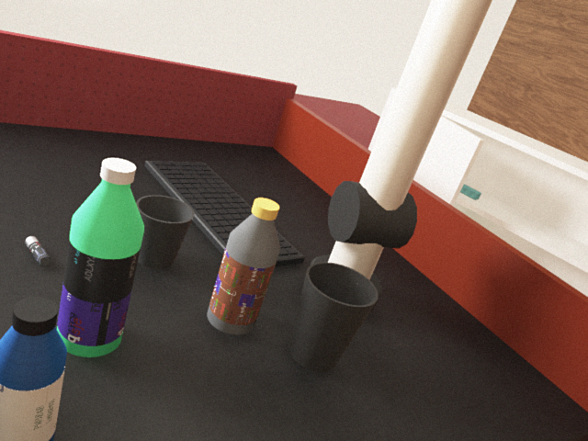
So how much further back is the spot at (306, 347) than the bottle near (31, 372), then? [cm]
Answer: About 23.8 cm
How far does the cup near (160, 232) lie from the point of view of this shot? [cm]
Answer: About 68.9 cm
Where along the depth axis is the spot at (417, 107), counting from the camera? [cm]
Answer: About 65.8 cm
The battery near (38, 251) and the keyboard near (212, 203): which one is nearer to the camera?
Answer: The battery
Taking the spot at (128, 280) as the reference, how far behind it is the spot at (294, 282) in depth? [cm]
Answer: About 27.4 cm
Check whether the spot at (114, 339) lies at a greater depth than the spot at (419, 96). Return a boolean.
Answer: False
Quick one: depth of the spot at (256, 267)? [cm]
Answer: About 61.0 cm
